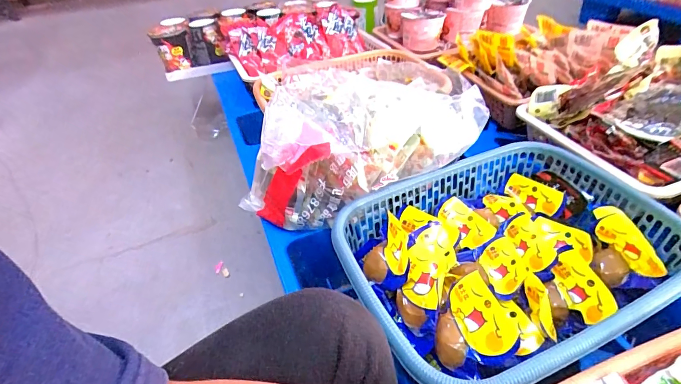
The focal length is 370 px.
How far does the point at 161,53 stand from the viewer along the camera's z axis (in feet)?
3.19

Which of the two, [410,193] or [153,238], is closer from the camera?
[410,193]

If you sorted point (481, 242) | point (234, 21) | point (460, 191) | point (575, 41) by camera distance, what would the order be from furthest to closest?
point (234, 21), point (575, 41), point (460, 191), point (481, 242)

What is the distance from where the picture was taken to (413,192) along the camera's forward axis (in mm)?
473

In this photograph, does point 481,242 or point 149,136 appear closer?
point 481,242

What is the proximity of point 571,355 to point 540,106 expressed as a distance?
41.7 cm

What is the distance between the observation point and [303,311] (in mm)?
278

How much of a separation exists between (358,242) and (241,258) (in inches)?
11.75

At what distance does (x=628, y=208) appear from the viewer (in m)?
0.43

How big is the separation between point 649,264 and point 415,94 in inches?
13.24

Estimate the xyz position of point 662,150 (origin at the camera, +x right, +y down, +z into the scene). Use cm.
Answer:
(36.8, -4.7, 41.7)

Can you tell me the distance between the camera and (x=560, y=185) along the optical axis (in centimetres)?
49.3

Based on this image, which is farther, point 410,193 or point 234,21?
point 234,21

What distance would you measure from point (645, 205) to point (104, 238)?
872 millimetres

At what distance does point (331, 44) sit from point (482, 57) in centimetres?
37.6

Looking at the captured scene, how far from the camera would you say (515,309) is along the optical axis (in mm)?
383

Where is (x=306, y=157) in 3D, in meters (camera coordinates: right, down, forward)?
(-0.038, -0.039, 0.421)

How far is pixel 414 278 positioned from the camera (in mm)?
375

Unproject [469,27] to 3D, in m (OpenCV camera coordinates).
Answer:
(0.311, -0.395, 0.888)

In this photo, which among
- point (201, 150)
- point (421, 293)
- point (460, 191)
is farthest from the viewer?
point (201, 150)

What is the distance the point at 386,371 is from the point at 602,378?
15.9 centimetres

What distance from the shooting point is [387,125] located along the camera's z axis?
542 mm

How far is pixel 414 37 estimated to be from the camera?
827 mm
